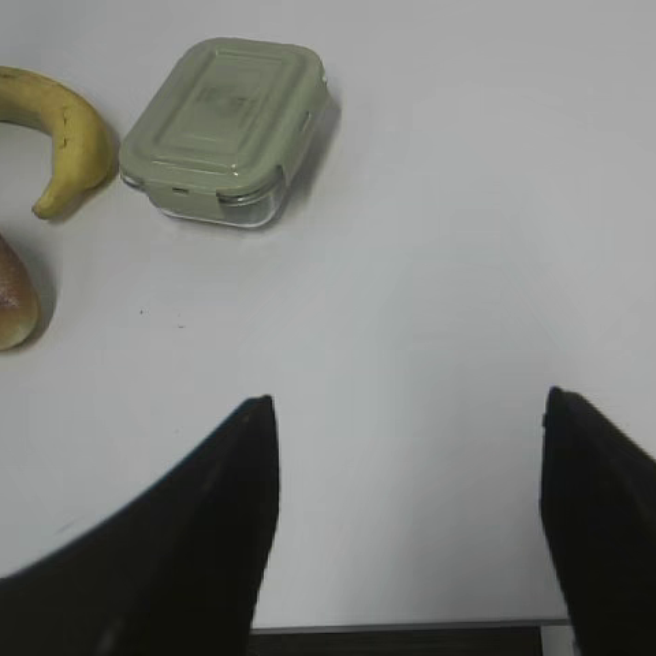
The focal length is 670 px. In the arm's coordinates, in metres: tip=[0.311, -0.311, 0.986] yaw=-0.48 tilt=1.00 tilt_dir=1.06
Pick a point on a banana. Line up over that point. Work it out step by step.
Banana: pixel (59, 129)
Where the gripper would land: (377, 619)
Gap right in the picture ≈ -0.210 m
Gap up in the picture ≈ 0.291 m
Picture right, in the arm's axes = (cos(yaw), sin(yaw)) = (cos(-0.48), sin(-0.48)) = (0.887, -0.462)
Picture up, in the arm's axes = (-sin(yaw), cos(yaw)) = (0.462, 0.887)
Move = gap right × picture right + gap up × picture up = -0.210 × (0.887, -0.462) + 0.291 × (0.462, 0.887) = (-0.052, 0.355) m
Goal = tip + move = (0.311, -0.311) + (-0.052, 0.355) = (0.259, 0.044) m
Length of the move = √((-0.052)² + 0.355²) = 0.359 m
Lined up to begin with (within 0.02 m)? 0.359 ≥ 0.02, so no
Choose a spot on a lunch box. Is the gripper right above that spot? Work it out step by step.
Lunch box: pixel (223, 123)
Where the gripper would land: (377, 619)
Gap right in the picture ≈ -0.098 m
Gap up in the picture ≈ 0.268 m
Picture right, in the arm's axes = (cos(yaw), sin(yaw)) = (cos(-0.48), sin(-0.48)) = (0.887, -0.462)
Picture up, in the arm's axes = (-sin(yaw), cos(yaw)) = (0.462, 0.887)
Move = gap right × picture right + gap up × picture up = -0.098 × (0.887, -0.462) + 0.268 × (0.462, 0.887) = (0.037, 0.283) m
Goal = tip + move = (0.311, -0.311) + (0.037, 0.283) = (0.348, -0.028) m
Length of the move = √(0.037² + 0.283²) = 0.285 m
Lined up (within 0.02 m)? 0.285 ≥ 0.02, so no
